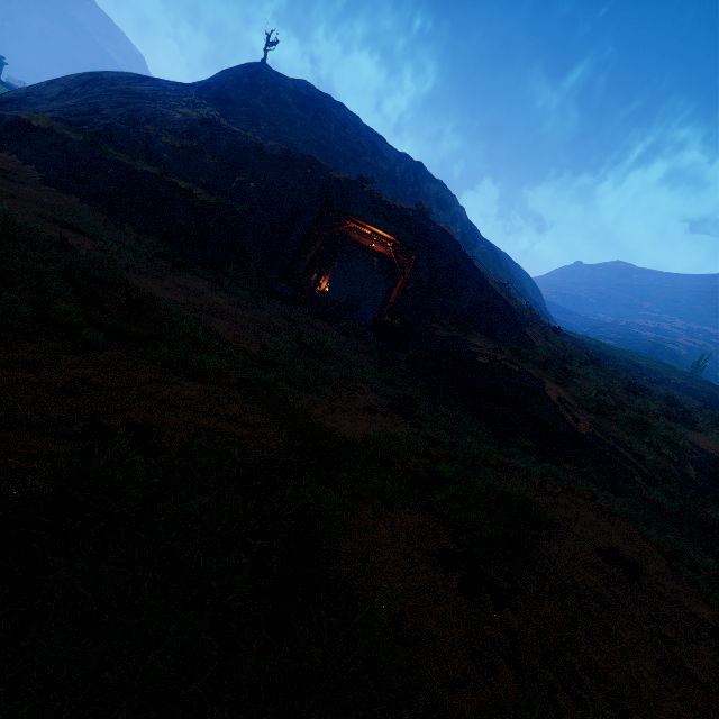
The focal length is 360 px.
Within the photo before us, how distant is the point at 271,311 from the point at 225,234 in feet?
16.1

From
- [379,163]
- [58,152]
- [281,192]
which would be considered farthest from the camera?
[379,163]

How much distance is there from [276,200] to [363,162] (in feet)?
94.4

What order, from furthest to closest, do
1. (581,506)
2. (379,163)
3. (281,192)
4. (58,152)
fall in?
(379,163)
(281,192)
(58,152)
(581,506)

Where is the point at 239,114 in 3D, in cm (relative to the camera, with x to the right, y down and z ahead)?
(-1189, -2439, 3572)

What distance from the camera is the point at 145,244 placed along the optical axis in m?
11.4

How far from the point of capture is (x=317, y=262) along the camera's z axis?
19.2 meters

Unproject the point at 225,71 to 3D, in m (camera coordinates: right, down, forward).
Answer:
(-15.36, -32.96, 41.12)

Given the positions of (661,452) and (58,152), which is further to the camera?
(58,152)

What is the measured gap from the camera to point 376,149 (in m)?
45.3

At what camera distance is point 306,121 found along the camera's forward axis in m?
40.4

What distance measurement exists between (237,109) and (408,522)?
147 ft

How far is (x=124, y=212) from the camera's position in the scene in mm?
12109

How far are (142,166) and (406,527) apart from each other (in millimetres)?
17284

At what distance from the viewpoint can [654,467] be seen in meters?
9.47

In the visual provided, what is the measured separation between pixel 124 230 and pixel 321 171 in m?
14.2

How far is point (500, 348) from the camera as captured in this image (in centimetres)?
1328

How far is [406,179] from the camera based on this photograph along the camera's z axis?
4803 cm

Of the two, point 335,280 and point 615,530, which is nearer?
point 615,530

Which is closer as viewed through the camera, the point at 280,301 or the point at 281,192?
the point at 280,301

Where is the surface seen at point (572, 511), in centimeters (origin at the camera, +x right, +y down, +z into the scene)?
(323, 231, 545)

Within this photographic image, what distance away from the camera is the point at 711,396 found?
119 ft

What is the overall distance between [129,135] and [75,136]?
344cm
